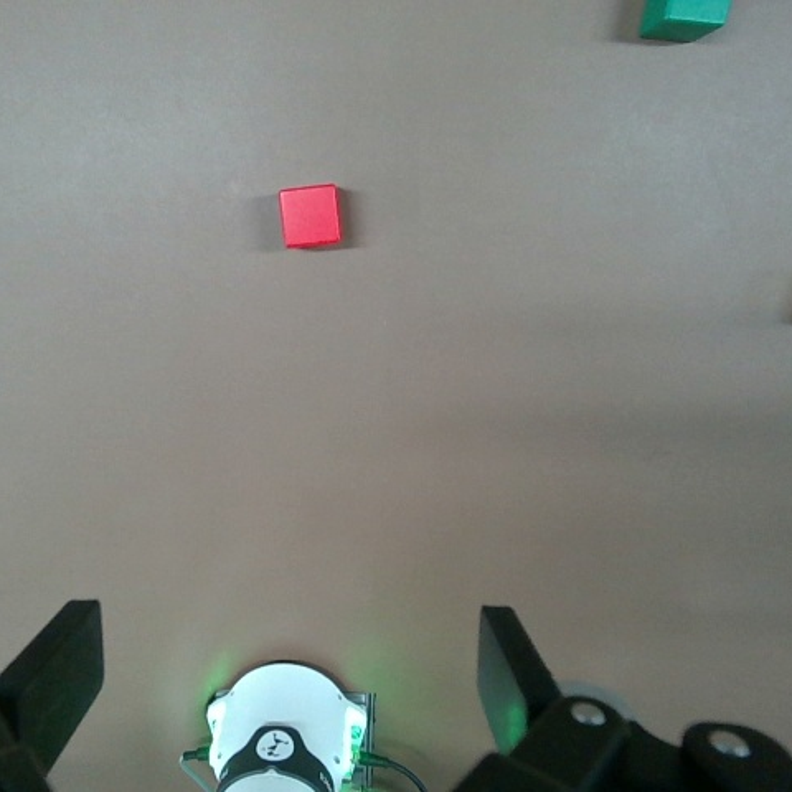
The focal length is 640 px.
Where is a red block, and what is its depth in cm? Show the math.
Pixel: (311, 213)
Endpoints: (307, 188), (314, 247)
Size in pixels = √((314 − 307)² + (247 − 188)²) = 59 px
Physical size ≈ 5.0 cm
Depth = focal length × physical size ÷ size in pixels = 640 × 5.0 ÷ 59 = 54.2 cm
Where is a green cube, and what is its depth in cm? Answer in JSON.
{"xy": [665, 25], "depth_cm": 52.4}
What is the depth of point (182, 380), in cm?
65.3
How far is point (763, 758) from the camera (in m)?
0.093
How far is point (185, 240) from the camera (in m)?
0.615
